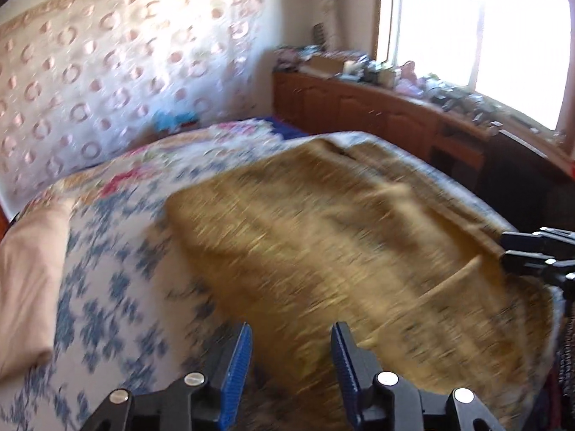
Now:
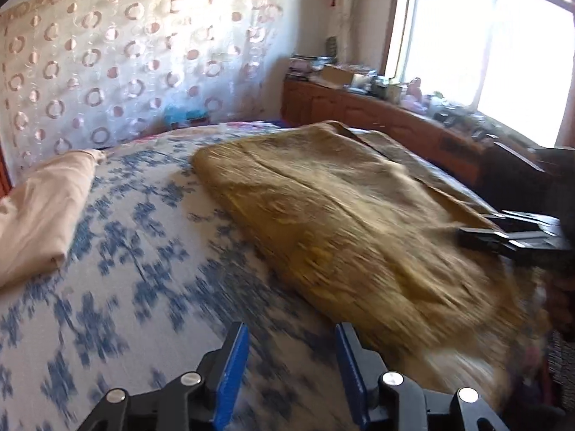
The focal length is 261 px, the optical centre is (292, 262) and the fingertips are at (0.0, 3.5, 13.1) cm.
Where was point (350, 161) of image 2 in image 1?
[342, 193]
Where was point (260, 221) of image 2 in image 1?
[237, 303]
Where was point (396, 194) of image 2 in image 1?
[395, 239]
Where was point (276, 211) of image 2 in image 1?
[253, 295]
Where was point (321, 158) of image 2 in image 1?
[309, 192]
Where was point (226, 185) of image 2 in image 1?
[199, 250]
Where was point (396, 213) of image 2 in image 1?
[396, 271]
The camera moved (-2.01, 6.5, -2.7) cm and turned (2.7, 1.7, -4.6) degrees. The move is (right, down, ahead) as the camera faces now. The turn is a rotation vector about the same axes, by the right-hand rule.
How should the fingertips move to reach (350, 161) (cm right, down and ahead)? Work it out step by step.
Same point in image 1: (342, 193)
Lens distortion: too large to triangulate
Estimated depth ≈ 29.4 cm
Right of the camera ≈ 7.0 cm
Down from the camera ≈ -12.3 cm
Offset = (right, down, depth) - fingertips = (7.0, -12.3, 29.4) - (0.0, 3.5, 13.1) = (7.0, -15.8, 16.3) cm
Between the fingers? no
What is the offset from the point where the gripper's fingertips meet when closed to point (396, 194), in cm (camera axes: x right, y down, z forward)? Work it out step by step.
Same point in image 1: (395, 239)
Lens distortion: small
Corrected for the turn = (395, 239) rotated by (-2.7, -1.7, 4.6) degrees = (387, 259)
Parallax in y = 259 - 194 = 65 px
Pixels from centre = 259 - 262 = -3 px
Depth = (focal length × move down - pixels from centre × move ahead) / parallax = (261 × 6.5 - (-3) × (-2.7)) / 65 = (1696.5 - 8.1) / 65 = 1688.4 / 65 = 26.0 cm
Right of the camera ≈ 11.2 cm
Down from the camera ≈ -7.4 cm
Offset = (right, down, depth) - fingertips = (11.2, -7.4, 26.0) - (0.0, 3.5, 13.1) = (11.2, -10.9, 12.9) cm
Between the fingers? no
